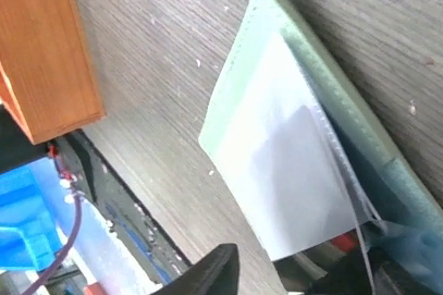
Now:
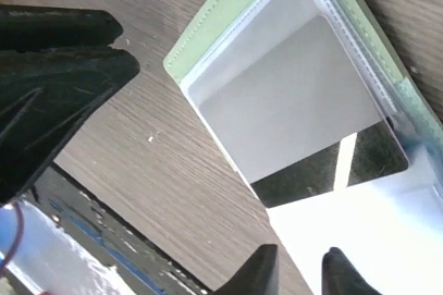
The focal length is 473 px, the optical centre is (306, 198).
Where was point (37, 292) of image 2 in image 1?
[91, 281]
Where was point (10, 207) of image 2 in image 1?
[73, 200]
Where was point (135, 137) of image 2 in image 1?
[195, 167]
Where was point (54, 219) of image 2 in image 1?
[109, 223]
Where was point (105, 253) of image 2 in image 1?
[152, 268]
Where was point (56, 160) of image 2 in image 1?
[115, 167]
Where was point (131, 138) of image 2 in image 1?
[190, 167]
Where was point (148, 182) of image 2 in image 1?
[203, 215]
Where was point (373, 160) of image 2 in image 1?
moved
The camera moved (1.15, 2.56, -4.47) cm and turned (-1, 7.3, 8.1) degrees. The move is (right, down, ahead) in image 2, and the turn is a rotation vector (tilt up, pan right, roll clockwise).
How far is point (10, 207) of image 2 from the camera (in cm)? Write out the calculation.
Same point in image 1: (73, 200)
Lens distortion: small
With the camera's turn undone = (73, 200) rotated by (1, -7.3, -8.1) degrees = (-5, 231)
Parallax in y = 231 − 207 = 24 px
Pixels from centre = 231 − 198 = 33 px
Depth = (focal length × move down − pixels from centre × move ahead) / parallax = (473 × 2.56 − 33 × (-4.47)) / 24 = (1210.88 − (-147.51)) / 24 = 1358.39 / 24 = 56.6 cm
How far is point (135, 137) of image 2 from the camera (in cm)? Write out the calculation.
Same point in image 1: (195, 167)
Lens distortion: small
With the camera's turn undone = (195, 167) rotated by (1, -7.3, -8.1) degrees = (125, 178)
Parallax in y = 178 − 137 = 41 px
Pixels from centre = 178 − 198 = -20 px
Depth = (focal length × move down − pixels from centre × move ahead) / parallax = (473 × 2.56 − (-20) × (-4.47)) / 41 = (1210.88 − 89.4) / 41 = 1121.48 / 41 = 27.4 cm
